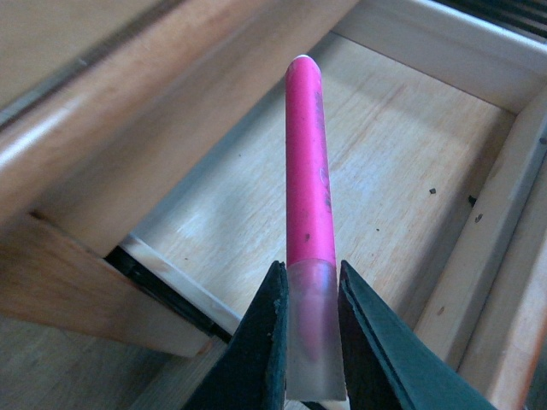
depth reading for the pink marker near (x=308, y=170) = 11.7 centimeters.
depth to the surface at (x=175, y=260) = 27.3 centimeters.
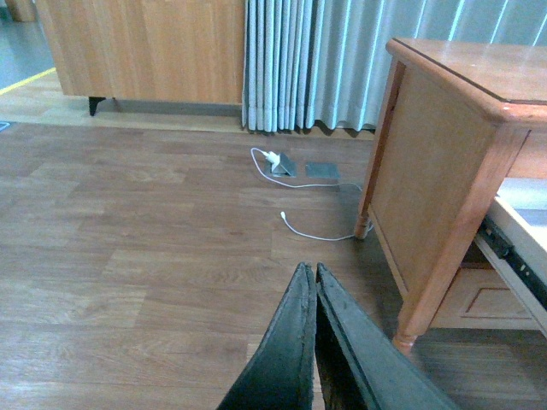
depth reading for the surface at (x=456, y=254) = 48.1 centimeters.
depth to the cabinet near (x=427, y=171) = 54.1 centimeters.
